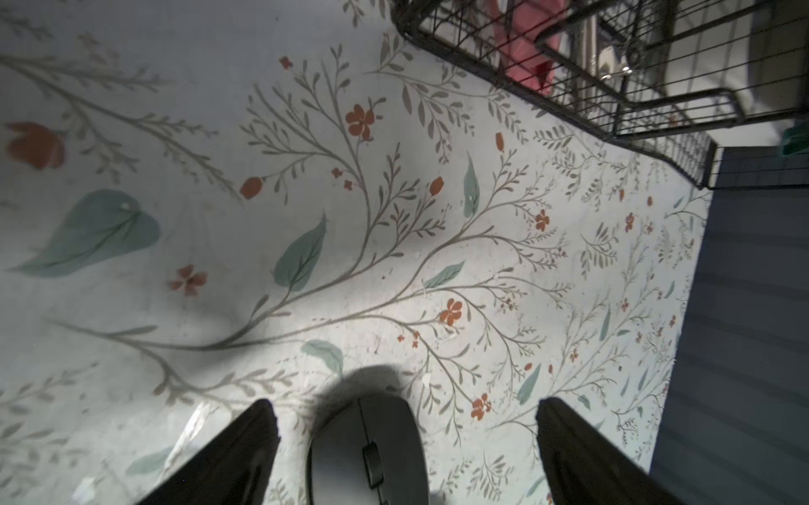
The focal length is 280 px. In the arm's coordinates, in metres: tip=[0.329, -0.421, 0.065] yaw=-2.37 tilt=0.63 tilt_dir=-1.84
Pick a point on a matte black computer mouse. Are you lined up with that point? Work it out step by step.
Matte black computer mouse: at (368, 454)
Where the gripper would land if lowered vertically: (350, 348)
Offset right in the picture ≈ -0.001 m
Offset up in the picture ≈ -0.038 m
Picture right, in the arm's axes = (cos(yaw), sin(yaw)) = (cos(-2.37), sin(-2.37)) = (-0.717, -0.697)
Picture up, in the arm's axes = (-sin(yaw), cos(yaw)) = (0.697, -0.717)
Move = offset right × picture right + offset up × picture up = -0.001 × (-0.717, -0.697) + (-0.038) × (0.697, -0.717) = (-0.026, 0.028) m
New position = tip + move = (0.329, -0.421) + (-0.026, 0.028) = (0.303, -0.393) m
Distance to move = √((-0.026)² + 0.028²) = 0.038 m
Lined up (within 0.02 m)? 0.038 ≥ 0.02, so no
